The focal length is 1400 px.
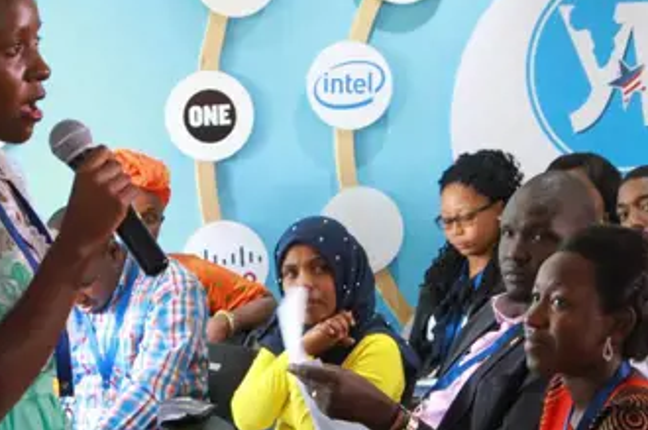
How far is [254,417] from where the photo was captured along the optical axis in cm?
361

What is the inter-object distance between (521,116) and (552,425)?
133 inches

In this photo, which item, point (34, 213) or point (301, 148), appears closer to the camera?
point (34, 213)

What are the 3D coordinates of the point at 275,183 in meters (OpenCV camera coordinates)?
(-0.19, -0.13, 5.65)

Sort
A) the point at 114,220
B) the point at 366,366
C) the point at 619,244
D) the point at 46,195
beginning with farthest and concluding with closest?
the point at 46,195
the point at 366,366
the point at 619,244
the point at 114,220

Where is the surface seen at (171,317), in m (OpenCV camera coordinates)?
(-0.44, 0.29, 4.03)

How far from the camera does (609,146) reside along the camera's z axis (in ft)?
18.9

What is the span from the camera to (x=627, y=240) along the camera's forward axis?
92.5 inches

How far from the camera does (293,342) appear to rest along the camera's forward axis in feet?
9.80

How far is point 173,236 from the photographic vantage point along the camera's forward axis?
562cm

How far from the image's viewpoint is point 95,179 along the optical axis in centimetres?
150

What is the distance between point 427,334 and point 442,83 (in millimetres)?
1682

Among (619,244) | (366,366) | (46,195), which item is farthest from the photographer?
(46,195)

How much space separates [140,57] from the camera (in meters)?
5.57

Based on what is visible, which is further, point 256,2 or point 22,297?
point 256,2

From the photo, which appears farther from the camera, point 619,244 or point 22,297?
point 619,244

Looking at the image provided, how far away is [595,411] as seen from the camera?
2.22 meters

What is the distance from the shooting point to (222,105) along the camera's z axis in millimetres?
5580

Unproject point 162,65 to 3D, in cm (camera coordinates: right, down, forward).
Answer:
(-64, -59, 557)

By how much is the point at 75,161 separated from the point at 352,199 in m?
3.87

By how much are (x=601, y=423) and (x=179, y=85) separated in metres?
3.61

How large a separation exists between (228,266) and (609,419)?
11.6ft

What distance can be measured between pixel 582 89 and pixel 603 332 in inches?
141
